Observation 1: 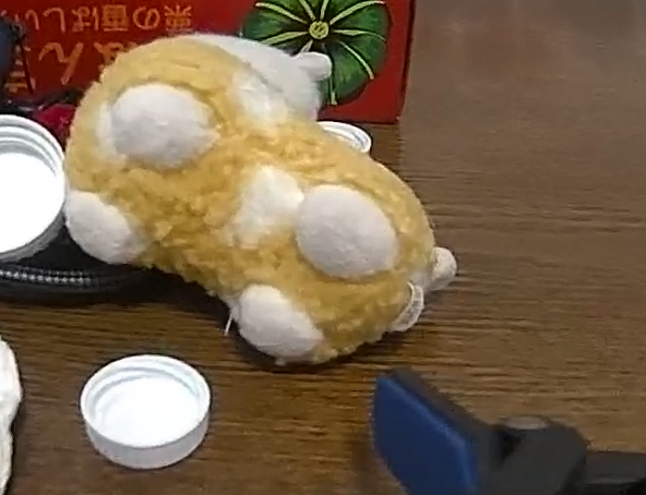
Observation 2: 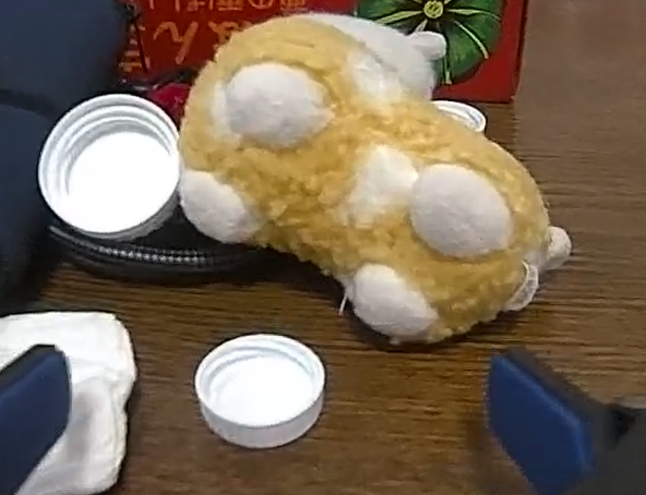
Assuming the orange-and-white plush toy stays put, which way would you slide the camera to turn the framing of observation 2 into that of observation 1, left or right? right
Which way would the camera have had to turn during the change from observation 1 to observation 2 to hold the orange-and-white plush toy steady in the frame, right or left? right
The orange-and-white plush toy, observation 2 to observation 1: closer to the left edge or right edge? left edge
